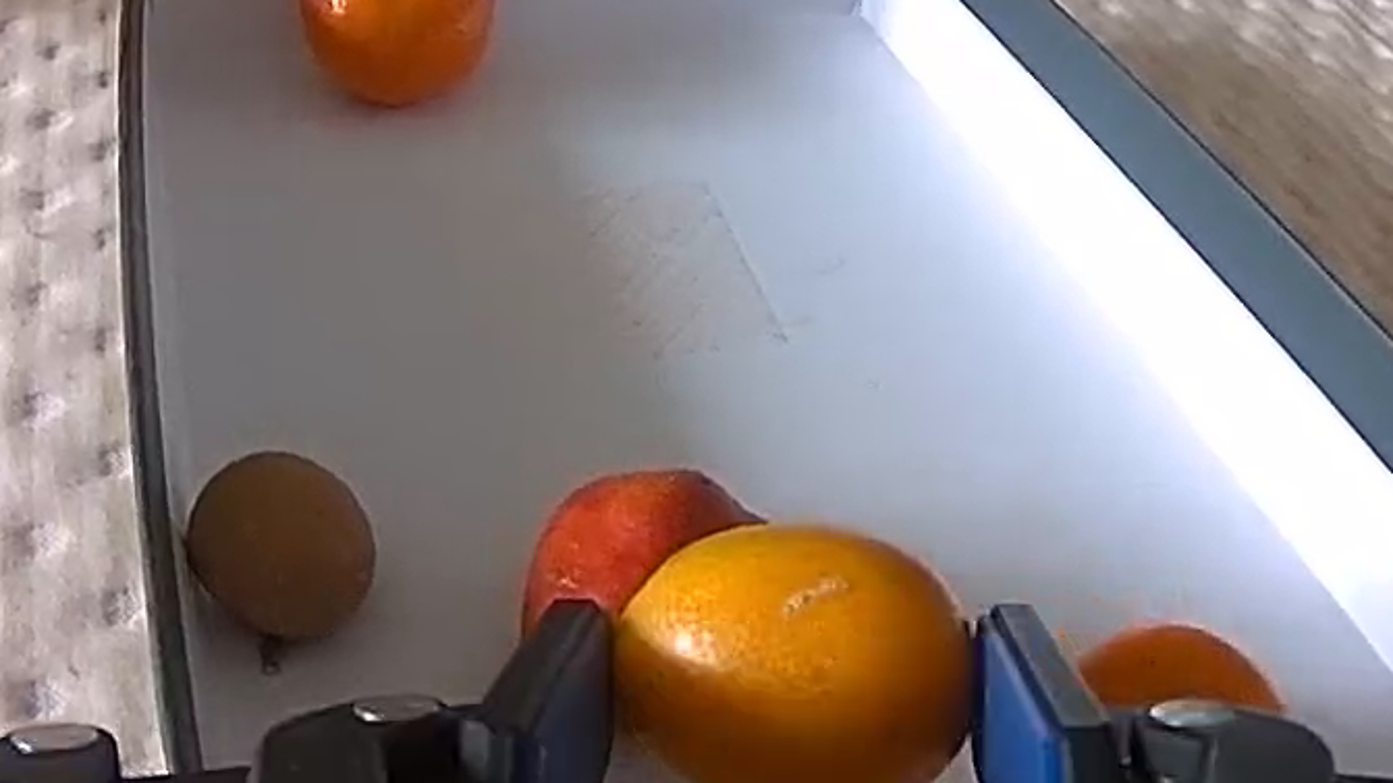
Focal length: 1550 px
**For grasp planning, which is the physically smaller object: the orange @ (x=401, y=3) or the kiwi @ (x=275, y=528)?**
The kiwi.

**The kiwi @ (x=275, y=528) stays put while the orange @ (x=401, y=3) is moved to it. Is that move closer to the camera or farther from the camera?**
Closer.

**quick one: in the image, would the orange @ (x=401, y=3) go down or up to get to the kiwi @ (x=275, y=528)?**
Down.

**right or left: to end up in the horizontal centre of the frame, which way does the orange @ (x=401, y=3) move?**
Right.

